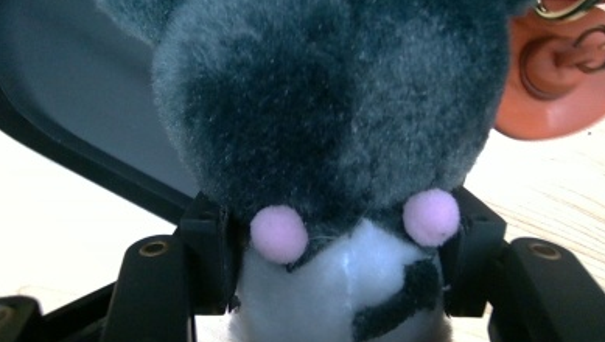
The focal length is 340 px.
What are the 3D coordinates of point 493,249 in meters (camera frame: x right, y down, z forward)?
(0.043, 0.018, 0.075)

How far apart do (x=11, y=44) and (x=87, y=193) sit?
0.326 ft

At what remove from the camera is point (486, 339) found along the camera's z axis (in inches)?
8.37

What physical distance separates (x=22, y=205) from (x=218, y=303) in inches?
7.88

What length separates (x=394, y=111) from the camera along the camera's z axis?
0.214 ft

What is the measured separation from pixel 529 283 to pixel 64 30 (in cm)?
25.4

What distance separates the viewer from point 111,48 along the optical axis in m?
0.201

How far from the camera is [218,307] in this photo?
0.256 ft

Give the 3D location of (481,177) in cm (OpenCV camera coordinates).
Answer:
(11.1, 0.4, 21.1)

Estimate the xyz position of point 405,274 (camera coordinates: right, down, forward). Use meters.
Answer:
(0.023, 0.023, 0.074)

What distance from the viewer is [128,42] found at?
0.660 feet

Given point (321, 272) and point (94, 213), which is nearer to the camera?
point (321, 272)

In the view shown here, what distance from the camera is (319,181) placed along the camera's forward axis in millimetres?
70

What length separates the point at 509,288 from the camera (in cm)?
6.6

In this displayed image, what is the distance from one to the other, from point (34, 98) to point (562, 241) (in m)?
0.338

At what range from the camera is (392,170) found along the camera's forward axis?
7.0 cm

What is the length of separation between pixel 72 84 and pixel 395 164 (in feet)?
0.696

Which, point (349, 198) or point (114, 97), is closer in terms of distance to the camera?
point (349, 198)

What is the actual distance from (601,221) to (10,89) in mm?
374

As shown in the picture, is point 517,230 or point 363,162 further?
point 517,230

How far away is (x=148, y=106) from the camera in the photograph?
20.3cm
